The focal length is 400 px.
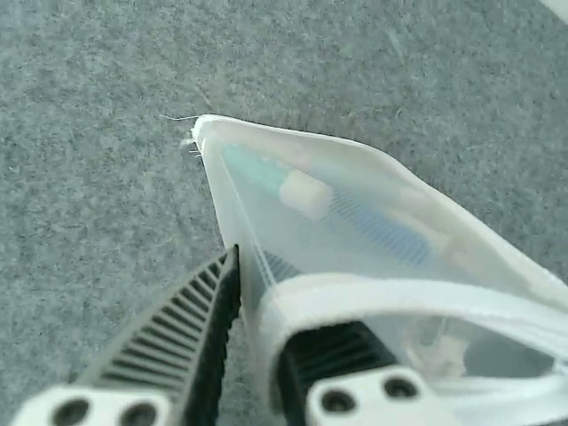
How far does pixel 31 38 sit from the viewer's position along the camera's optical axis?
241mm

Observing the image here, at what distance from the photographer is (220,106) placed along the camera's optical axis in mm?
260

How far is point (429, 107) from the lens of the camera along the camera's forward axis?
29.4 centimetres

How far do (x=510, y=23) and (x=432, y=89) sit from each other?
0.087 meters

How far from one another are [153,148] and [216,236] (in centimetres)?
6.7

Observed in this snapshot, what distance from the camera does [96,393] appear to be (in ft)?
0.230

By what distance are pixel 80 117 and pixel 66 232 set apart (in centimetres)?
7.0

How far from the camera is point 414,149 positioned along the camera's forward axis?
290 mm

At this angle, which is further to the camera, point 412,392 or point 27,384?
point 27,384

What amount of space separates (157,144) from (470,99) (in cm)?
23.0

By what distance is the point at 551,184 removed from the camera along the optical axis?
1.011 ft

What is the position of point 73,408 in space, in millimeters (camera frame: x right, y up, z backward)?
(-36, -33, -69)

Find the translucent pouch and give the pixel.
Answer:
(354, 227)

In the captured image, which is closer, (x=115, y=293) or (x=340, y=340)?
(x=340, y=340)

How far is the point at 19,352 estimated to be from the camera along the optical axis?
22.8 cm

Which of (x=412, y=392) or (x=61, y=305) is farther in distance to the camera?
(x=61, y=305)

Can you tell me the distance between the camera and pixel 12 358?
0.744 ft

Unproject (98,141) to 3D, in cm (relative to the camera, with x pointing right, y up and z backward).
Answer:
(-11.3, 4.6, -24.5)
